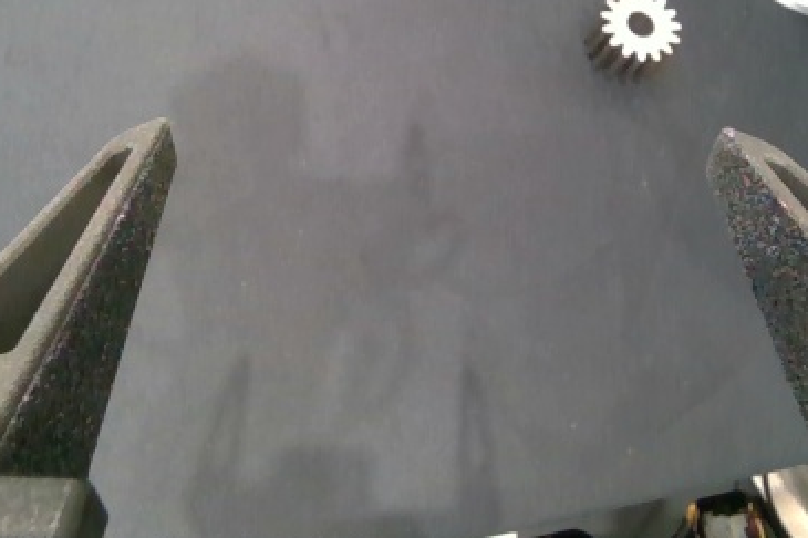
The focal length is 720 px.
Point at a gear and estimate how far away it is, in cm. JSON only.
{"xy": [636, 36], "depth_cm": 36.9}
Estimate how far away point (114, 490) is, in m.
0.302
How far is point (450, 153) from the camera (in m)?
0.367
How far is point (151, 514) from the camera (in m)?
0.301
